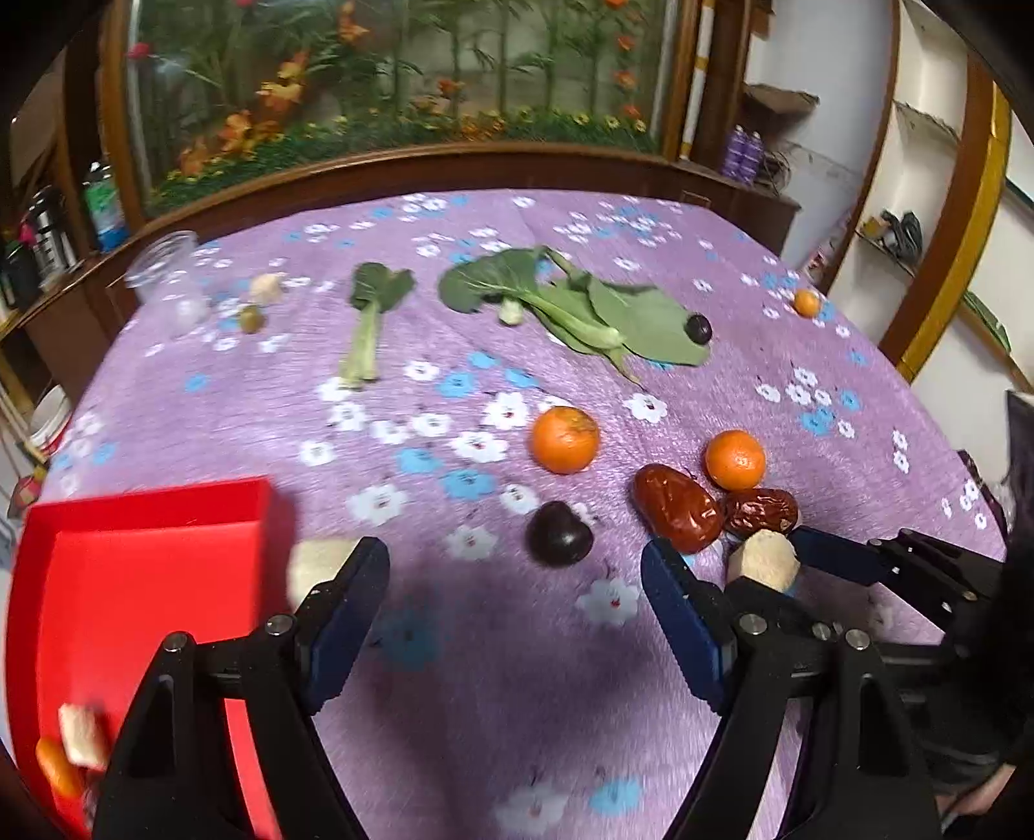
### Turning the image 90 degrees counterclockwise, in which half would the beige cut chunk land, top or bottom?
Bottom.

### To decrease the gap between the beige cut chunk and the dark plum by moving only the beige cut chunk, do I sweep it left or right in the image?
Right.

